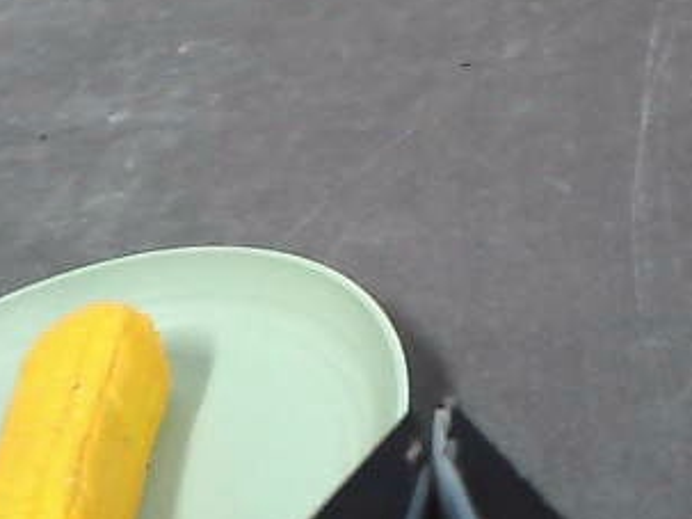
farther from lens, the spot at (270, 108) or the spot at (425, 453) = spot at (270, 108)
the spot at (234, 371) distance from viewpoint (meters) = 0.347
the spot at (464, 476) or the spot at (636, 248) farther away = spot at (636, 248)
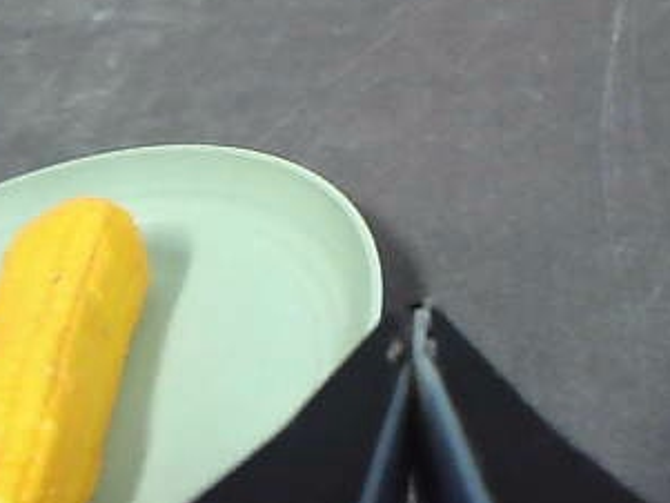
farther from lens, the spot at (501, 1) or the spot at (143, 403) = spot at (501, 1)
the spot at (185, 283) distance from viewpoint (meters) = 0.346
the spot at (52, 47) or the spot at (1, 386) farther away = spot at (52, 47)
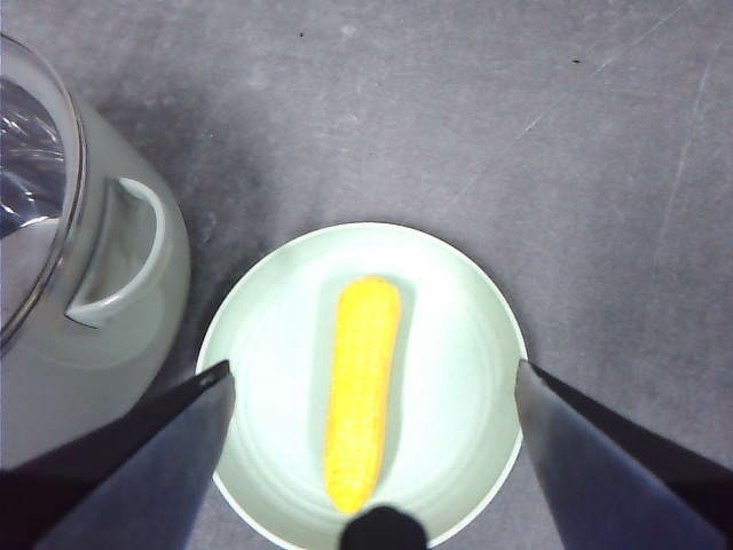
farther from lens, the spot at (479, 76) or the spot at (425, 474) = spot at (479, 76)
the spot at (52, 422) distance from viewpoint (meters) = 0.264
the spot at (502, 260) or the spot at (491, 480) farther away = spot at (502, 260)
